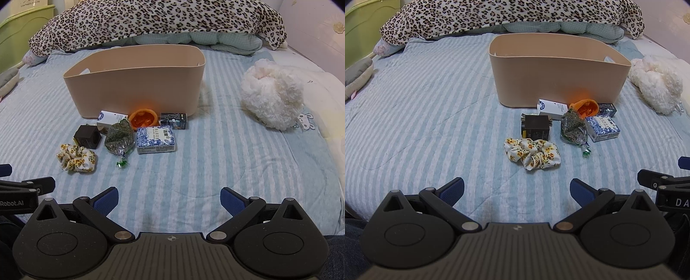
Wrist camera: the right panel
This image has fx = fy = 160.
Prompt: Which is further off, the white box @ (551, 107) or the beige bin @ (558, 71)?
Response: The white box

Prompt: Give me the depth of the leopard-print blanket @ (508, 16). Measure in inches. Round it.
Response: About 24in

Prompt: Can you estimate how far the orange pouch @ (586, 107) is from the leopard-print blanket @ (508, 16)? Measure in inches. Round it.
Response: About 25in

